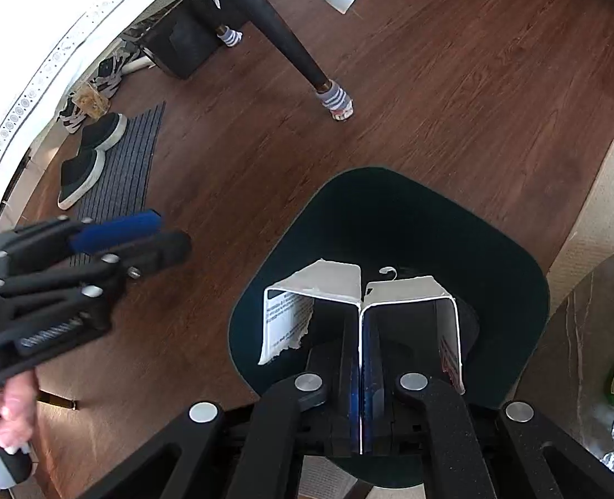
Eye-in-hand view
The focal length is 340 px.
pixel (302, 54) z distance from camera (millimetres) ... 509
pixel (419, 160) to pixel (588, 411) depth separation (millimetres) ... 312
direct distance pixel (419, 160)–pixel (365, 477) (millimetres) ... 516
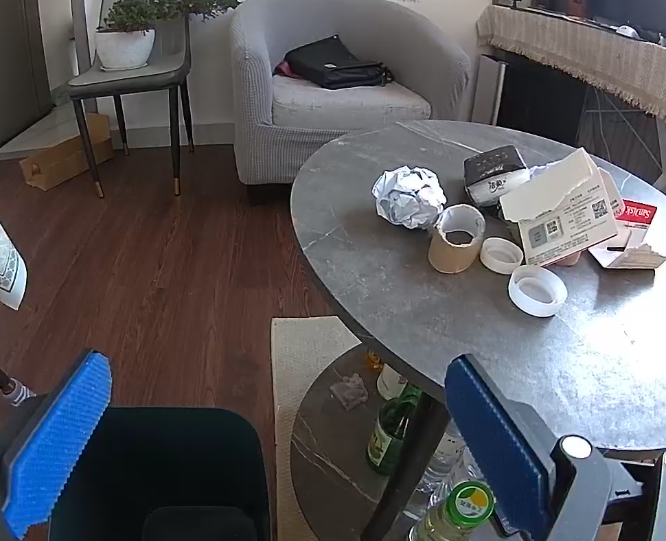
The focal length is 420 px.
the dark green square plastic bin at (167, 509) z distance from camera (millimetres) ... 564
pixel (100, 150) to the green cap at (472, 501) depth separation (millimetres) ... 1179
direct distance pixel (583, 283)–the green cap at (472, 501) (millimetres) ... 231
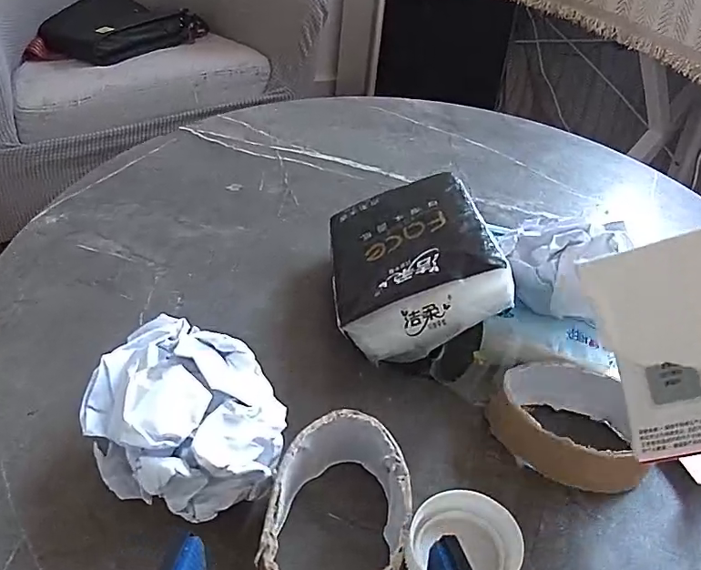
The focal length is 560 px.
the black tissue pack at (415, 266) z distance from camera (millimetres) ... 170
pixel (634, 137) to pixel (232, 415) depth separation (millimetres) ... 1200
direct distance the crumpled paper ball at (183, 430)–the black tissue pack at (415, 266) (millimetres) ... 86
